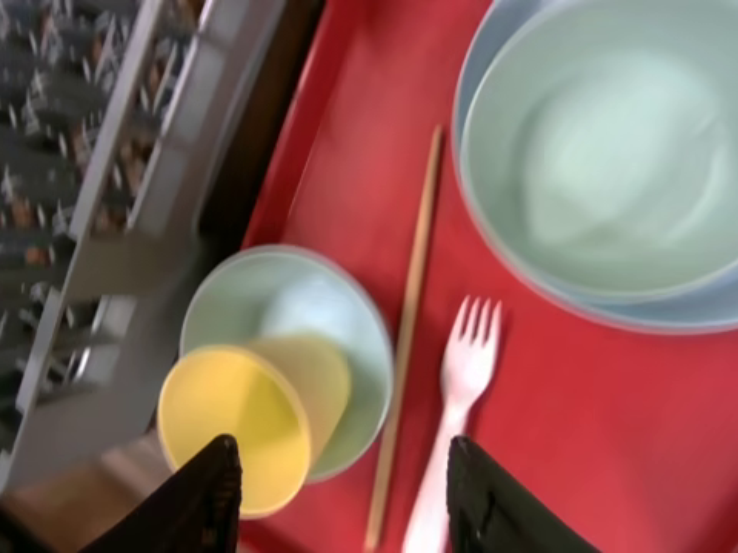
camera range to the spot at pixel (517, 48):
23.9cm.
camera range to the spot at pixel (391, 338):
27.9cm.
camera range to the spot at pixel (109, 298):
25.1cm.
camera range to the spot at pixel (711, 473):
23.9cm.
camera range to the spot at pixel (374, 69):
26.9cm.
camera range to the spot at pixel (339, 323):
28.3cm.
